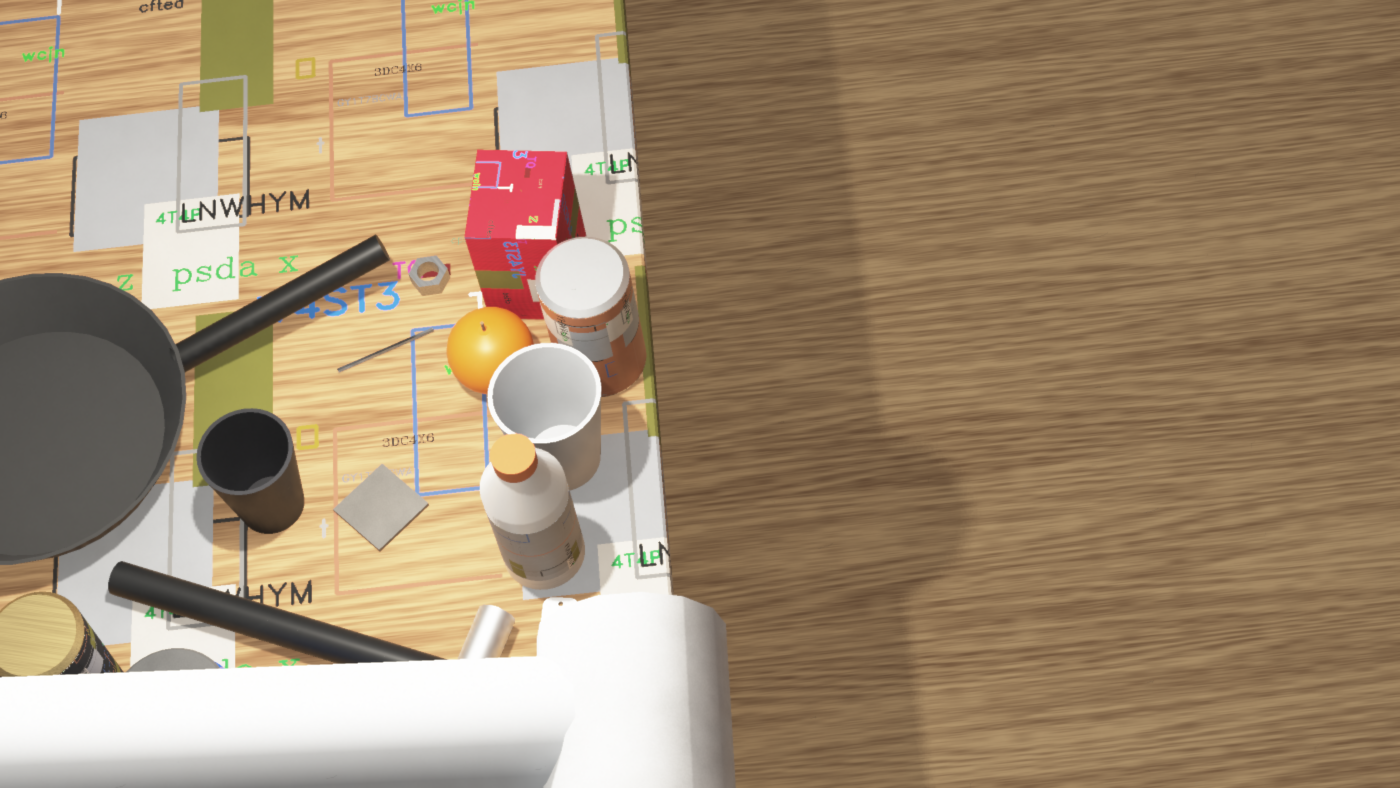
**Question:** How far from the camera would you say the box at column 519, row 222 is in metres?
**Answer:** 1.82 meters

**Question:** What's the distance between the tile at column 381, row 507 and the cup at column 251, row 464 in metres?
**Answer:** 0.10 meters

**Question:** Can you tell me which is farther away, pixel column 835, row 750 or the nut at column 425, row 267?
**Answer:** pixel column 835, row 750

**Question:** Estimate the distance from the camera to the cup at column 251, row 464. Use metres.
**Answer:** 1.84 meters

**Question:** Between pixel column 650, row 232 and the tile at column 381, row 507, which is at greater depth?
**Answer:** pixel column 650, row 232

